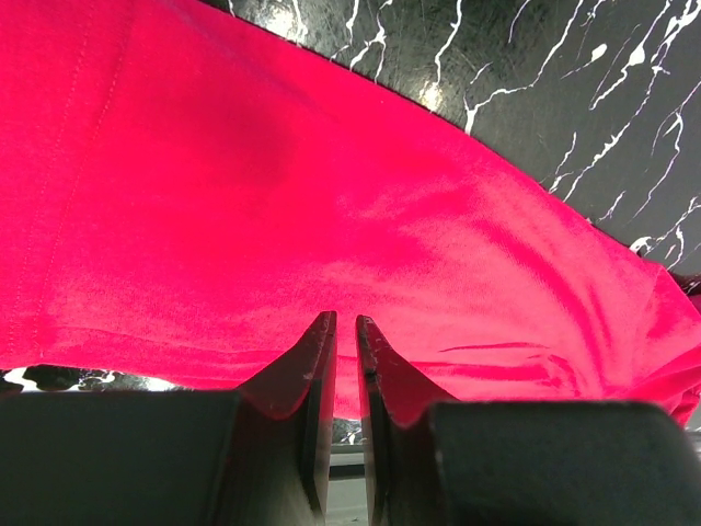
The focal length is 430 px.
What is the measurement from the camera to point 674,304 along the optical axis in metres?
0.279

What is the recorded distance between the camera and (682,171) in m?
0.224

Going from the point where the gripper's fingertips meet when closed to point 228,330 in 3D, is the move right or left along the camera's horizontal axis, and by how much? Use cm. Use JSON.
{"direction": "left", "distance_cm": 5.2}

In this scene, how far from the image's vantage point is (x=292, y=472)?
71 mm

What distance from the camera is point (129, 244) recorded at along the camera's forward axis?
0.494ft

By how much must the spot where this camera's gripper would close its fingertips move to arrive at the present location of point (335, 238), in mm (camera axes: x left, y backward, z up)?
(5, -27, 31)

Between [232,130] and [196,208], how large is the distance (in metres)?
0.032

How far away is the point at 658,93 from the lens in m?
0.186

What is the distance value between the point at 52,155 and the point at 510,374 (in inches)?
10.69

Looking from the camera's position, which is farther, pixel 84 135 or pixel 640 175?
pixel 640 175

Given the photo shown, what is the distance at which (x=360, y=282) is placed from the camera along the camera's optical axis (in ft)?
0.636

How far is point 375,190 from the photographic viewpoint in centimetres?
16.8

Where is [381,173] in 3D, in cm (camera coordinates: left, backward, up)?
(-1.1, -16.4, 3.6)

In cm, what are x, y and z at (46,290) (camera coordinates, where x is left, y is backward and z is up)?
(10.8, -14.9, -0.8)

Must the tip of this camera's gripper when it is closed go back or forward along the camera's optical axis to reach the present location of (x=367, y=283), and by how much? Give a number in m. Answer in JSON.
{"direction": "forward", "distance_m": 0.046}

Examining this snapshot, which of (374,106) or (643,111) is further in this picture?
(643,111)

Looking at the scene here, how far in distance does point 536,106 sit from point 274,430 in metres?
0.166

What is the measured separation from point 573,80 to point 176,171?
15.4cm

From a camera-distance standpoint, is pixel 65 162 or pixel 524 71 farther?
pixel 524 71

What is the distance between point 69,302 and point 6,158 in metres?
0.055

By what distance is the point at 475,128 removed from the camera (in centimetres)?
16.7

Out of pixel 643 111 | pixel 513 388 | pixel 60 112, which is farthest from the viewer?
pixel 513 388

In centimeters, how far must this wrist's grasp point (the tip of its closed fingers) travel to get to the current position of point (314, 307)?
4.9

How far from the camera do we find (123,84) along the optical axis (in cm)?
12.0

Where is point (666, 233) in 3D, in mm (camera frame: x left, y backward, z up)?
(-190, -256, 20)

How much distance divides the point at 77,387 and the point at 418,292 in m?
0.158

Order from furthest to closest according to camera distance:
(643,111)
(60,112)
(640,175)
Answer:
(640,175) → (643,111) → (60,112)
